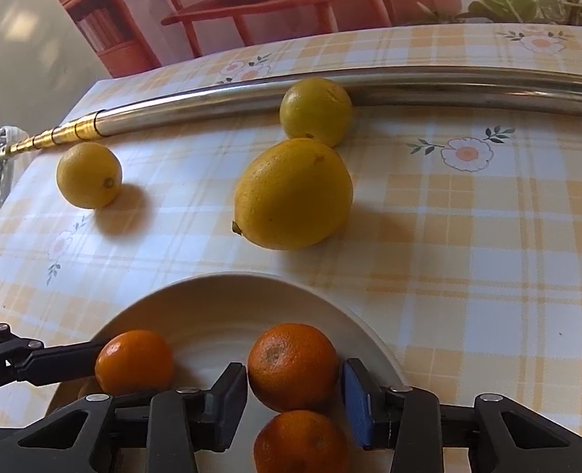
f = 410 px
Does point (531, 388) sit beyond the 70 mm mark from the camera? Yep
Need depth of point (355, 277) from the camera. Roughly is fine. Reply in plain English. Relative to the camera, point (355, 277) sits at a depth of 207 mm.
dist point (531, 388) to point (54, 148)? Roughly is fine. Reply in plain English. The Euclidean distance from point (531, 388) to point (54, 148) measures 546 mm.
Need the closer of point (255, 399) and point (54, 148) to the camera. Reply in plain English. Of point (255, 399) and point (54, 148), the lower depth value goes to point (255, 399).
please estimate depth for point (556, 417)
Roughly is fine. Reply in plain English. The camera is separated from point (556, 417) by 131 mm.
